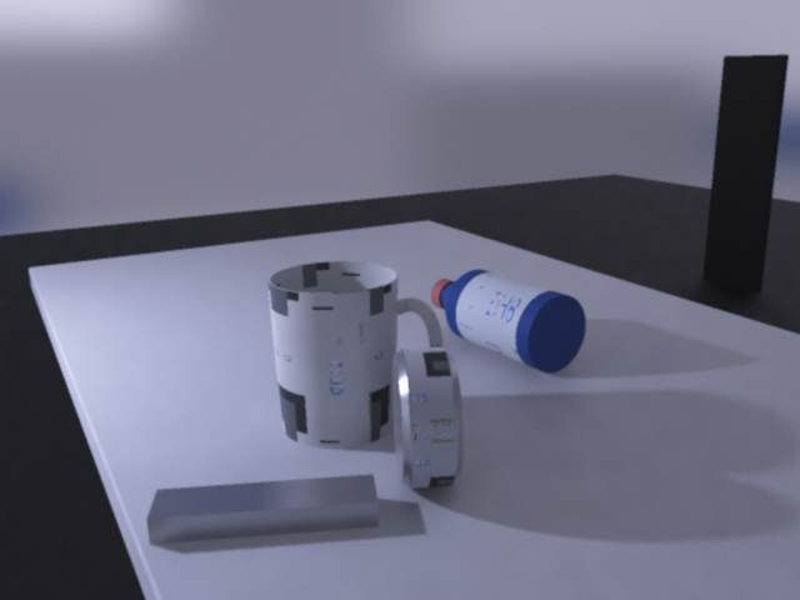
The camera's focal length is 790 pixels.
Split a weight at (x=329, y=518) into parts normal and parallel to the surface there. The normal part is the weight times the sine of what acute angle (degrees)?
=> 0
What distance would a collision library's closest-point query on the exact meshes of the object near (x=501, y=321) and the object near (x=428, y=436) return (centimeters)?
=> 14
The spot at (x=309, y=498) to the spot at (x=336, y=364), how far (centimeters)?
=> 10
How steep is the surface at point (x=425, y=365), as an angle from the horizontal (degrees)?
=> 20
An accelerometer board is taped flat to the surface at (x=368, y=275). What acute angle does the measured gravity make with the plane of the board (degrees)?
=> 1
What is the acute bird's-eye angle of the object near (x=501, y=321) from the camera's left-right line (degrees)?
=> 56
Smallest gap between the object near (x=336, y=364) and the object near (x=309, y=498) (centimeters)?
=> 7
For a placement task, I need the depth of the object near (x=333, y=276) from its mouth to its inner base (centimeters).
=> 11
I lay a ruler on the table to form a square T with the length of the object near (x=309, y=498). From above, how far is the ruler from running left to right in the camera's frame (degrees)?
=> 84
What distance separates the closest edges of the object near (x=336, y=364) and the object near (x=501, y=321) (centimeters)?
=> 11
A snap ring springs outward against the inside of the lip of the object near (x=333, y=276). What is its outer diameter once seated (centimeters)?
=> 9
